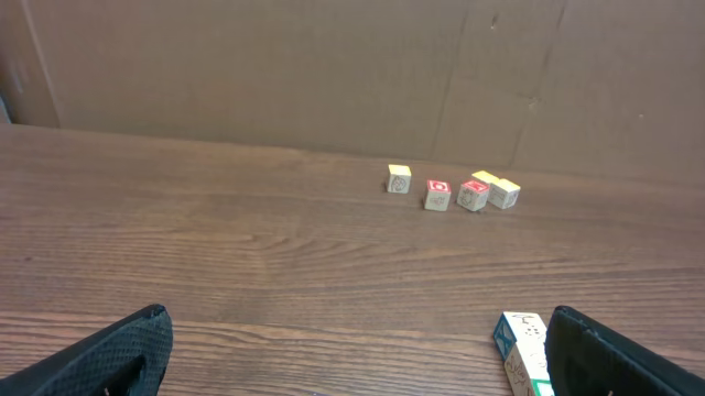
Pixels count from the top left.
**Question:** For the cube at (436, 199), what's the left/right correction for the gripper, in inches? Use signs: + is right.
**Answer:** 4.4

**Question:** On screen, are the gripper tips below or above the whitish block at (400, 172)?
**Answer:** below

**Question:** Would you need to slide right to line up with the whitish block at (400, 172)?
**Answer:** yes

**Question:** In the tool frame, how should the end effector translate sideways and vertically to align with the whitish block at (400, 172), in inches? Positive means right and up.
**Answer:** (2.6, -4.6)

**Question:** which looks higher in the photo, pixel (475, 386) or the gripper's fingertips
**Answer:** the gripper's fingertips

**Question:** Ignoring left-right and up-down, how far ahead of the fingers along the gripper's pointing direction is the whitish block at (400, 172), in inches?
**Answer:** 15.8

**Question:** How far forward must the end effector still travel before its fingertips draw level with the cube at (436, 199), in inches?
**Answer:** 14.2

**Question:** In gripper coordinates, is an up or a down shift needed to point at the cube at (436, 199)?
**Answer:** down

